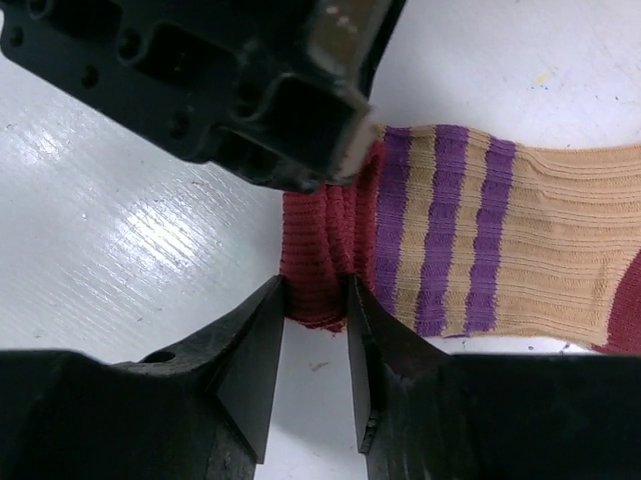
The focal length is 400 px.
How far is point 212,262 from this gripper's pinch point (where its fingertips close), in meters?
0.041

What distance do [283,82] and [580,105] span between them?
0.165 metres

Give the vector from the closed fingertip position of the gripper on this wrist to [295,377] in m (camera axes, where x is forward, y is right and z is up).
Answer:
(0.012, -0.008, -0.039)

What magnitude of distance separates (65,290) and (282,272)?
0.273 feet

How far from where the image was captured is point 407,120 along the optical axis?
155 millimetres

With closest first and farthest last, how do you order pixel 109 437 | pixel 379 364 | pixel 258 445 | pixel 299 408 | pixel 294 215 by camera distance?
pixel 109 437, pixel 379 364, pixel 258 445, pixel 294 215, pixel 299 408

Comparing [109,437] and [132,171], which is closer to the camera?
[109,437]

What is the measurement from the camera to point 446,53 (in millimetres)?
154

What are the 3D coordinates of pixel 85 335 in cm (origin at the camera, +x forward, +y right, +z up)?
(15.1, -9.4, -3.8)

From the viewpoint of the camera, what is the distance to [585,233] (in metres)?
0.161

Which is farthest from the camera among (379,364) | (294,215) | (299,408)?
(299,408)

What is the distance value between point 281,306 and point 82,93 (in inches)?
3.62

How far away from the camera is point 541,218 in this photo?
6.18 inches

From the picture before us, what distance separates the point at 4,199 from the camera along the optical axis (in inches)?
5.64

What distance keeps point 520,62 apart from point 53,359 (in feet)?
0.587

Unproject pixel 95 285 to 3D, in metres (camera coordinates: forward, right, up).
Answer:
(0.149, -0.089, -0.018)

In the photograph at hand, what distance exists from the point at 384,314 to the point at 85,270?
0.116 metres

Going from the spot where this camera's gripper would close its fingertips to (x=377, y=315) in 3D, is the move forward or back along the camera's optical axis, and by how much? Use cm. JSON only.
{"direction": "back", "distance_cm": 4.7}

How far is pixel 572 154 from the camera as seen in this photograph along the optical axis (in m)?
0.162

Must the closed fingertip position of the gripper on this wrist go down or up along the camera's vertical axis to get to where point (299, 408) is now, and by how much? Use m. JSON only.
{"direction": "down", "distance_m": 0.052}

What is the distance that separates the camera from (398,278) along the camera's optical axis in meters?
0.151

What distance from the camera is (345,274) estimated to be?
0.478 feet

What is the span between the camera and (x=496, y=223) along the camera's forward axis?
155 millimetres

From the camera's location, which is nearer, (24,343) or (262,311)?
(262,311)

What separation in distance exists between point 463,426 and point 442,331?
13.2 centimetres

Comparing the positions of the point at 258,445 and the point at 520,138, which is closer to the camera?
the point at 258,445

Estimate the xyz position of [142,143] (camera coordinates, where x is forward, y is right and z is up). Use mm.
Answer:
(146, -69, 35)
